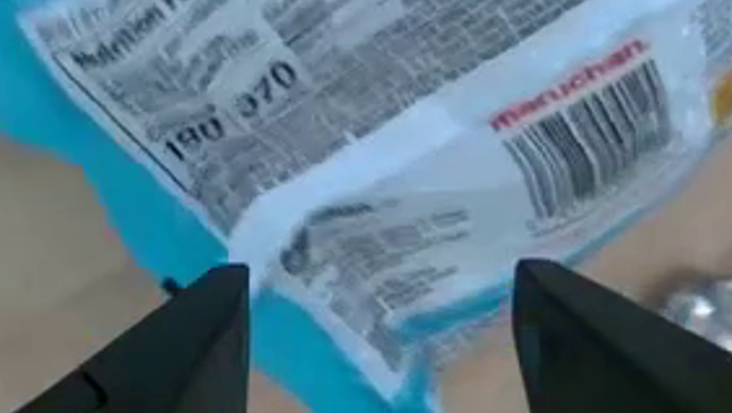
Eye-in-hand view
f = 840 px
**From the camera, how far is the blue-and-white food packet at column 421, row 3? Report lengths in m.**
I'd say 0.136 metres.

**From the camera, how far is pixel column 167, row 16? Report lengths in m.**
I'd say 0.124 metres.

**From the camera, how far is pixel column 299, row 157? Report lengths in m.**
I'd say 0.137 metres.

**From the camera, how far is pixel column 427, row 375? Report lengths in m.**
I'd say 0.167 metres.

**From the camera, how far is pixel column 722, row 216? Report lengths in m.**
I'd say 0.240 metres.

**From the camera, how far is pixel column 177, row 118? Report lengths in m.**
I'd say 0.130 metres.

